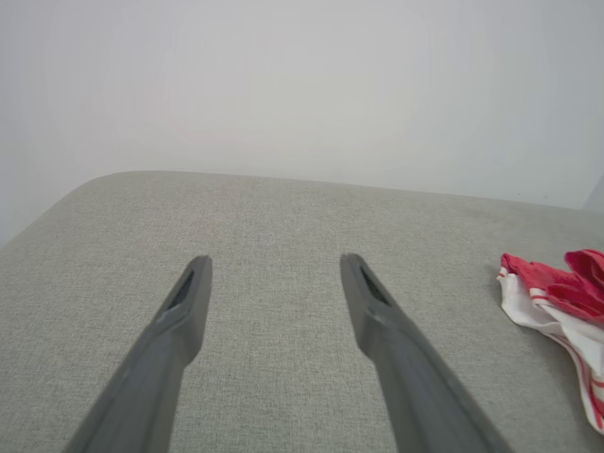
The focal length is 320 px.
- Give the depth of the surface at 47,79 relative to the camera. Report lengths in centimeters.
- 56.5 centimeters.
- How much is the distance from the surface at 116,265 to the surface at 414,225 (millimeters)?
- 334 millimeters.
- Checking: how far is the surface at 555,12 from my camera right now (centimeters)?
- 57.4 centimeters.
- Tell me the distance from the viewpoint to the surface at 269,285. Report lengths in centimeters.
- 28.2 centimeters.
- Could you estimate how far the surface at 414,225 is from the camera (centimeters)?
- 40.0 centimeters.
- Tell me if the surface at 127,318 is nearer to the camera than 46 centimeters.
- Yes.
